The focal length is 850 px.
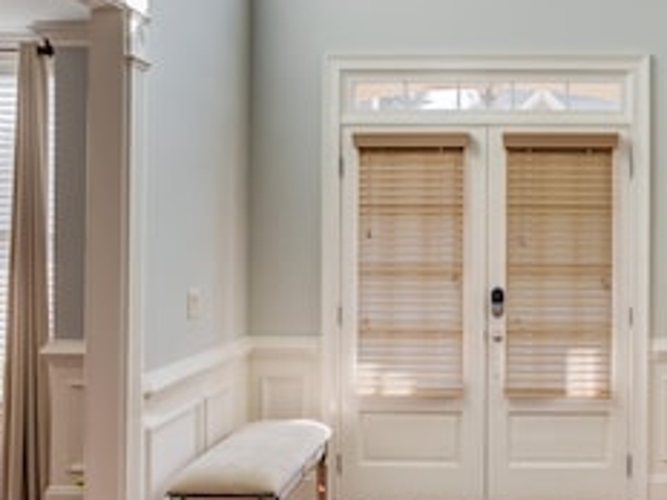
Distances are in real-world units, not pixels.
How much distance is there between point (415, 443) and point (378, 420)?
0.78 ft

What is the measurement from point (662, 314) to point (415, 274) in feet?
4.46

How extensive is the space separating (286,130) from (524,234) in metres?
1.42

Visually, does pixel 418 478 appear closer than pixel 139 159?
No

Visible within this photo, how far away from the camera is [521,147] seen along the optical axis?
14.8 feet

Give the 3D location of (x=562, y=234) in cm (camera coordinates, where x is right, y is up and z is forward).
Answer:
(125, 9, 448)

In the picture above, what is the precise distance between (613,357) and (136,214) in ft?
8.38

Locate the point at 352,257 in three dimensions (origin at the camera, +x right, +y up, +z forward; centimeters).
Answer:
(13, -4, 474)

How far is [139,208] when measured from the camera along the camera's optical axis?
3385 mm

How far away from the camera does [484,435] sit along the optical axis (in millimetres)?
4592

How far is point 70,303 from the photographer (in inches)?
190

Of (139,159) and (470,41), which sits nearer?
(139,159)

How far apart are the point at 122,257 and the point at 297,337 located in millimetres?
1666

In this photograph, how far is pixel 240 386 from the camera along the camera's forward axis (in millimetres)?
4669

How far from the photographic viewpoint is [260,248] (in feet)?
15.9

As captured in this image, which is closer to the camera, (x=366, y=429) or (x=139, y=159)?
(x=139, y=159)

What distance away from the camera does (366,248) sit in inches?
186

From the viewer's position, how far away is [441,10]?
4.61 m

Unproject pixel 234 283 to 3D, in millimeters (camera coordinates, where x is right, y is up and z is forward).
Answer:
(-474, -168, 4626)

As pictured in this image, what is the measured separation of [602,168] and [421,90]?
108cm

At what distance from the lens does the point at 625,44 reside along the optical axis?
4391 millimetres
